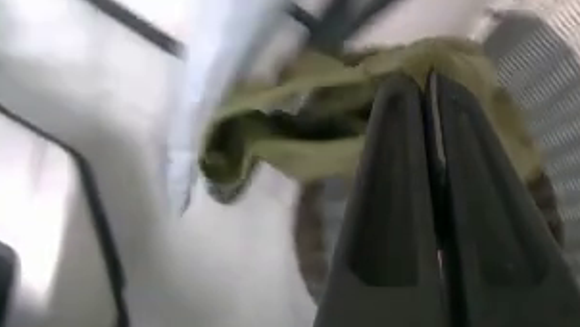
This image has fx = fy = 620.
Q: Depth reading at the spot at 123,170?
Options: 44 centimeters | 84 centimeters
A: 84 centimeters
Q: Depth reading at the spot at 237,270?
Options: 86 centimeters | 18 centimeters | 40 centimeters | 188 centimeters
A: 86 centimeters
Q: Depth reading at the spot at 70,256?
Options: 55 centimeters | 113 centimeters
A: 55 centimeters
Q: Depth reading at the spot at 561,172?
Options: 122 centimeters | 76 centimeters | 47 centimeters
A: 76 centimeters
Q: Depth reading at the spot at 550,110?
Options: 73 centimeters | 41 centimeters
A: 73 centimeters
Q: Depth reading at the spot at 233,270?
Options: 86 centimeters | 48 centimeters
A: 86 centimeters
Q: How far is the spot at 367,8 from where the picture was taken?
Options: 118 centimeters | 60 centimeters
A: 60 centimeters
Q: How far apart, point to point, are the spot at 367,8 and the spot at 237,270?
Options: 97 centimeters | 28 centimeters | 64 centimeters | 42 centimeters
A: 42 centimeters
